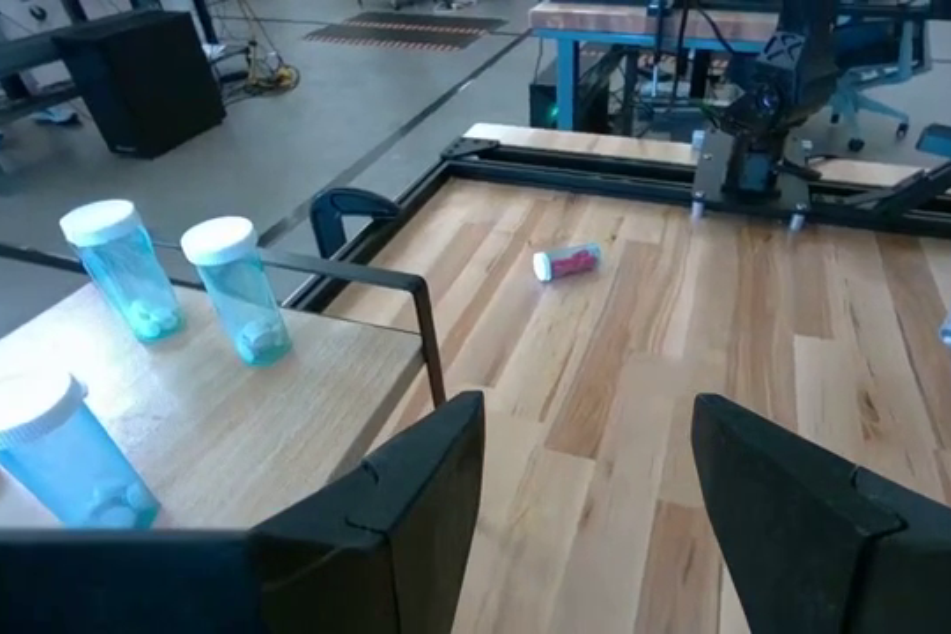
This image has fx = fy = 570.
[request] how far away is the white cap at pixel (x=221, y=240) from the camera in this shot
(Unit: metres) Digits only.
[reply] 0.223
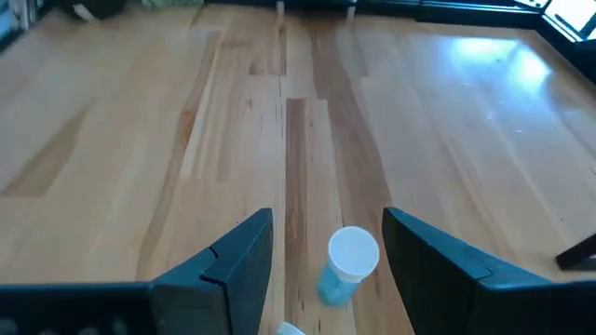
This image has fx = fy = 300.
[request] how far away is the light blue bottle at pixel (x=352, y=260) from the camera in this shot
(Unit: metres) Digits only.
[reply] 0.149
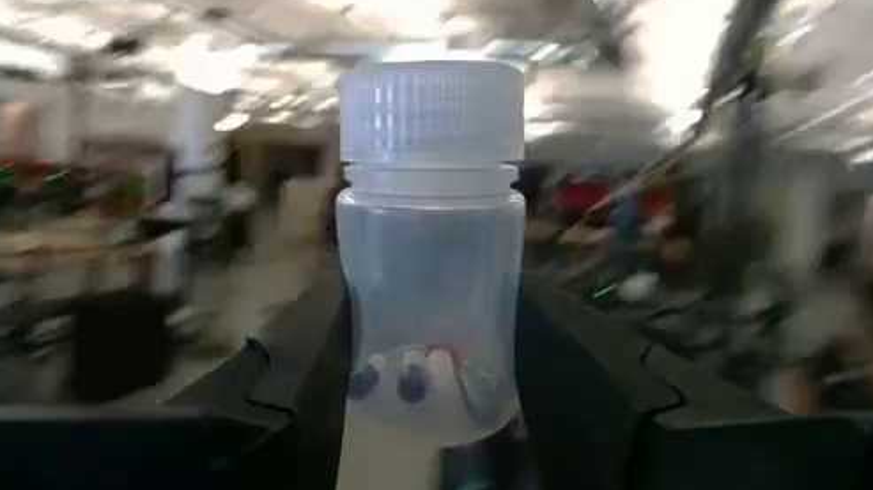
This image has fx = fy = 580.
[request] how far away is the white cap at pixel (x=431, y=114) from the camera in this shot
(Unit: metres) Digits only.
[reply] 0.092
